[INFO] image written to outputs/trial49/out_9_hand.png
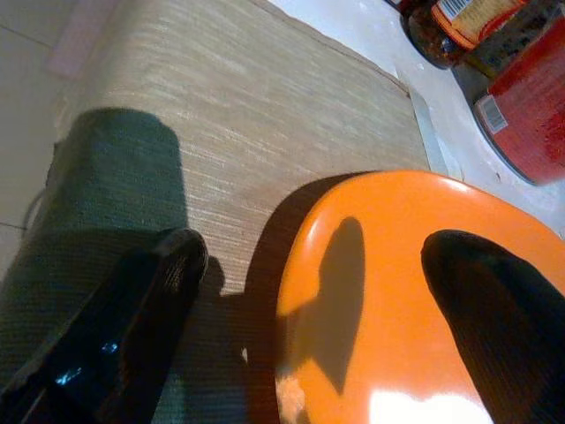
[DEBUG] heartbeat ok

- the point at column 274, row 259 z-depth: 0.13 m.
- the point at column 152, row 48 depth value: 0.15 m.
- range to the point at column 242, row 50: 0.17 m.
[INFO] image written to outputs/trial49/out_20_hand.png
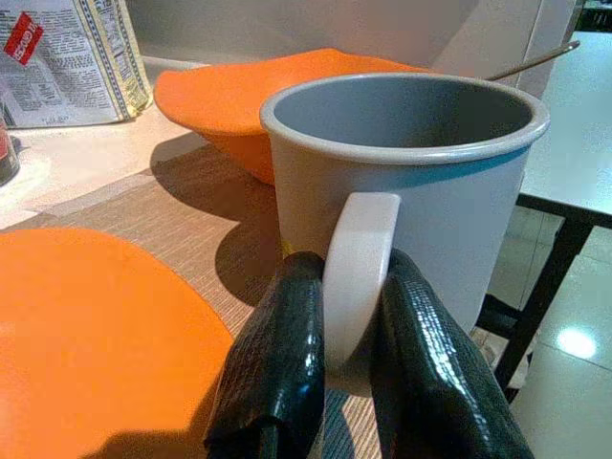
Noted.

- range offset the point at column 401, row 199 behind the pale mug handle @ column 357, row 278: 0.02 m.
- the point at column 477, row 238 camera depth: 0.11 m.
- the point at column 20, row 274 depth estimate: 0.16 m.
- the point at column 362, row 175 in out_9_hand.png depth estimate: 0.16 m.
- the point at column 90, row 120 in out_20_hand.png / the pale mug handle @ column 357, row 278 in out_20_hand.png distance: 0.37 m.
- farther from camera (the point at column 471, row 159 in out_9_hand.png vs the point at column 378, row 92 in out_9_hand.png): The point at column 471, row 159 in out_9_hand.png.
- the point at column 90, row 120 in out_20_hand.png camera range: 0.36 m.
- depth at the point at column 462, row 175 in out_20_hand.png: 0.10 m.
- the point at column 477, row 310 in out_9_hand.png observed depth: 0.08 m.
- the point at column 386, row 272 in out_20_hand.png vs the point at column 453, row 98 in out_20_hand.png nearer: The point at column 386, row 272 in out_20_hand.png.
